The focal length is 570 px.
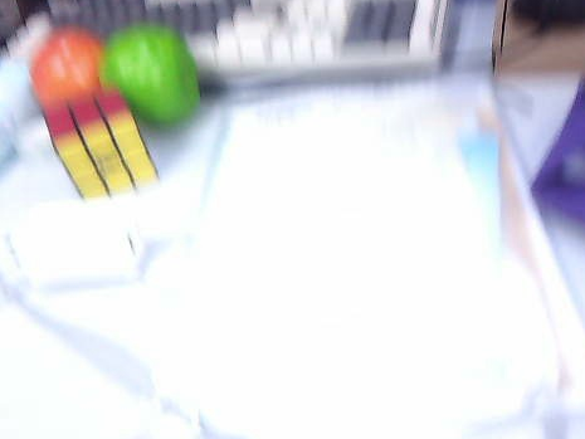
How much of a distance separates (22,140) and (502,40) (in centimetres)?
40.5

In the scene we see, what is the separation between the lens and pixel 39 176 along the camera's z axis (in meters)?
0.477

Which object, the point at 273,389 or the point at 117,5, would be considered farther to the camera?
the point at 117,5

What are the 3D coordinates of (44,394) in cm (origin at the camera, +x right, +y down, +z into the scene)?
(-13.1, 9.3, 31.0)

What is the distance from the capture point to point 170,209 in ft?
1.342

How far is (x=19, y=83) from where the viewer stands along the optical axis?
0.519 meters

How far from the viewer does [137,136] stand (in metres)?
0.425

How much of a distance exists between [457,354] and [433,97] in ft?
0.801

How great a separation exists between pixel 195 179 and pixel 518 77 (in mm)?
267

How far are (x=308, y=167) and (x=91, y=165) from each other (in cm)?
15.6

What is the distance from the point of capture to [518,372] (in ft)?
0.837

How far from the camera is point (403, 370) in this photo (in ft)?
0.873

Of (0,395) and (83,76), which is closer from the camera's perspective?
(0,395)

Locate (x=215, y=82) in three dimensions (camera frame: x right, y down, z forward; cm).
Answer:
(-6.9, -12.3, 52.8)

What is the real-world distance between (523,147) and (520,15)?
14.9 cm

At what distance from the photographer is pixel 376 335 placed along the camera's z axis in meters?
0.283

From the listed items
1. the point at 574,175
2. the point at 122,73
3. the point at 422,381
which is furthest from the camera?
the point at 122,73

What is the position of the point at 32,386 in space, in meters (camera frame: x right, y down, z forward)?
(-0.140, 0.090, 0.315)

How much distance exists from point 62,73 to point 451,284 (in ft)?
1.197

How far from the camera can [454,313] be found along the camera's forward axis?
0.284 meters

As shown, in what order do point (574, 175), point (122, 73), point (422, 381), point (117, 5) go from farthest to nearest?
point (117, 5) → point (122, 73) → point (574, 175) → point (422, 381)

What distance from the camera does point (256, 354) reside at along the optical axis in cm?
29.1

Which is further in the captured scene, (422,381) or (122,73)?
(122,73)
